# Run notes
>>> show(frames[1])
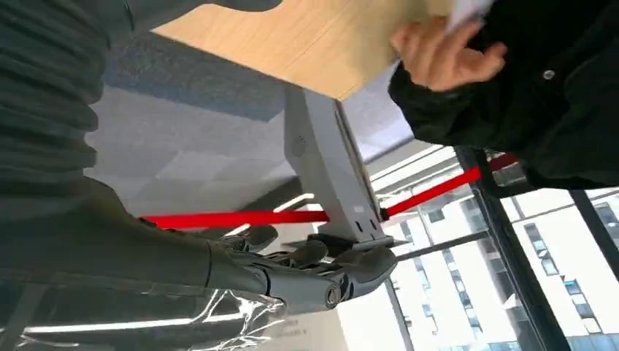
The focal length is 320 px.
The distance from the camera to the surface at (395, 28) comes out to 44.4 cm.
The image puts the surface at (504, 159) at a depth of 86.5 cm.
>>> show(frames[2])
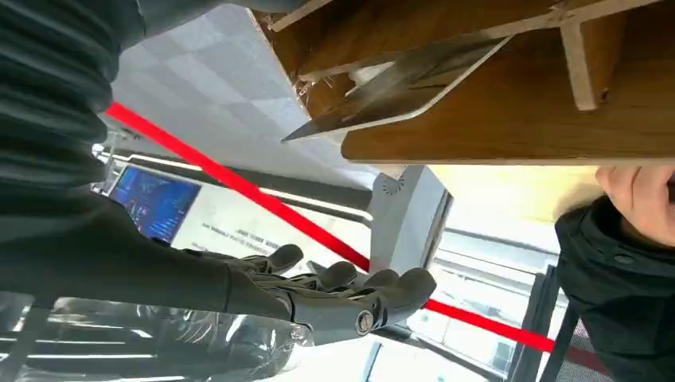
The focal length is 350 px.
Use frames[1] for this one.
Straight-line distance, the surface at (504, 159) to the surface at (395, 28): 61.3 cm.
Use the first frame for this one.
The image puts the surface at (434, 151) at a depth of 344.0 cm.
